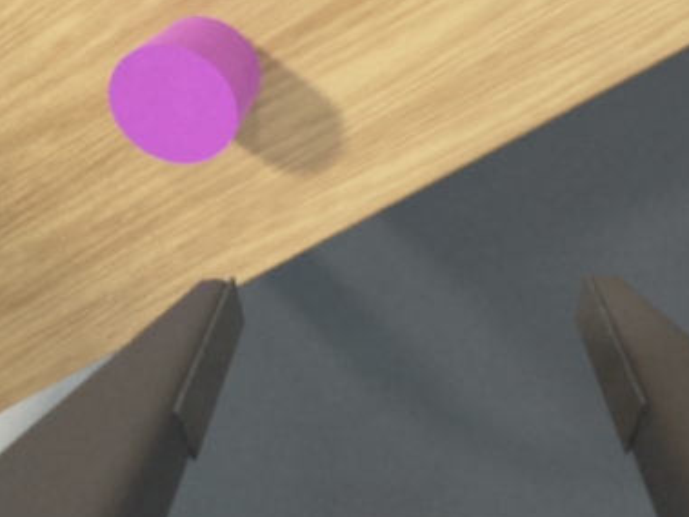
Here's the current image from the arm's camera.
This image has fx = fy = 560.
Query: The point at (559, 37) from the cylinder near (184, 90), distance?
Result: Approximately 4.2 inches.
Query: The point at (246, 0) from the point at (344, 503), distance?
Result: Approximately 52.8 inches.
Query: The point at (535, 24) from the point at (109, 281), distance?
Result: Approximately 6.7 inches.
